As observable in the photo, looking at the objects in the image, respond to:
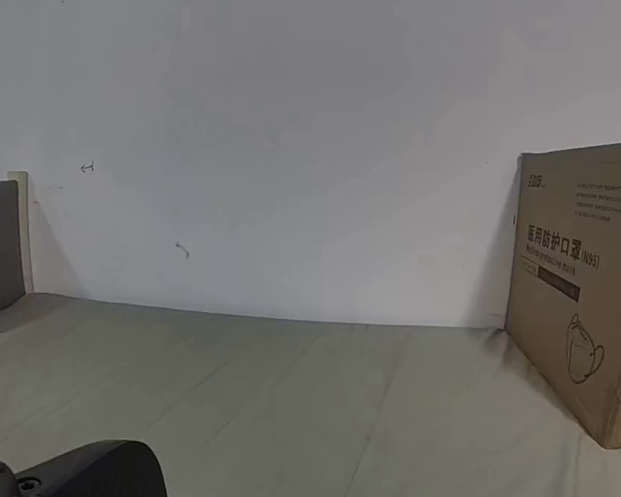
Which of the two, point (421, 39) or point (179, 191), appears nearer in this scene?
point (421, 39)

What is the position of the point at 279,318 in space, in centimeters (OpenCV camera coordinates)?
(-9.0, 19.7, 118.5)

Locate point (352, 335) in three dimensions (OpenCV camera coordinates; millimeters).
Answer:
(100, 218, 1033)

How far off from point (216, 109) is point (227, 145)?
4.17 inches

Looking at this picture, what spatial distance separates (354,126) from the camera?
1.065 m

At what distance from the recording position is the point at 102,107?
3.739 ft

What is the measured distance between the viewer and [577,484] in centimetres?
43.5

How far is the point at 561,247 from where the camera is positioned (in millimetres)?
758

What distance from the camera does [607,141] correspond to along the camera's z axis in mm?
972

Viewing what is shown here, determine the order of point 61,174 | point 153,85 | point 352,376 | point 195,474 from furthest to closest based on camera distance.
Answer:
point 61,174
point 153,85
point 352,376
point 195,474

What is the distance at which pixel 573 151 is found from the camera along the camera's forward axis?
71.9 centimetres

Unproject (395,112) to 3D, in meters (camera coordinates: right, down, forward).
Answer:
(0.215, -0.356, 1.044)

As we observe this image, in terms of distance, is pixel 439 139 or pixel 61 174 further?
pixel 61 174

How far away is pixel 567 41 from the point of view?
0.936 meters

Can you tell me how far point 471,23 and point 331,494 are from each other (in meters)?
1.123

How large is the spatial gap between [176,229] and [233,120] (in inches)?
13.45

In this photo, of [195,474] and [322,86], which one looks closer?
[195,474]

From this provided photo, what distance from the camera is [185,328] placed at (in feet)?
3.379

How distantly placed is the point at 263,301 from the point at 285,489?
28.10 inches

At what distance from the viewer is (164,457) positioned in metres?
0.532

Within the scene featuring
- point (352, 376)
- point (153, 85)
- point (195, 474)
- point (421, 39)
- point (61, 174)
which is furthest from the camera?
point (61, 174)

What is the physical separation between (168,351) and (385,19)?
978 mm

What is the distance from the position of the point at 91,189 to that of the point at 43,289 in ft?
1.317
